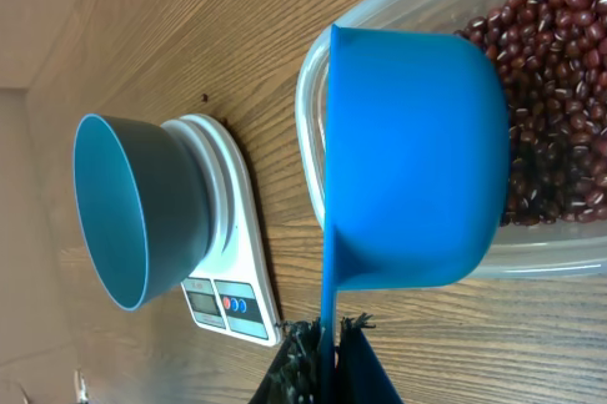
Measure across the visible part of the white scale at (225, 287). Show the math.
True size: about 21.7 cm
Edge pixels: (191, 115), (237, 337)
Size in the image = sqrt((237 - 191)^2 + (337 - 115)^2) = 227 px
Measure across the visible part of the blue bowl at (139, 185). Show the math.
True size: about 13.8 cm
Edge pixels: (128, 120), (157, 295)
Size in the image = sqrt((157 - 128)^2 + (295 - 120)^2) = 177 px
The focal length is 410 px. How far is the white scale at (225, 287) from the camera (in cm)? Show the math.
Distance from the camera = focal length * true size / size in the image = 410 * 21.7 / 227 = 39.2 cm
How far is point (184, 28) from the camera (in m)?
0.406
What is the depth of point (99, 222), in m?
0.400
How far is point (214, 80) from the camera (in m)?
0.382
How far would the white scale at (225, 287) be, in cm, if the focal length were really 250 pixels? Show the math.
Distance from the camera = focal length * true size / size in the image = 250 * 21.7 / 227 = 23.9 cm
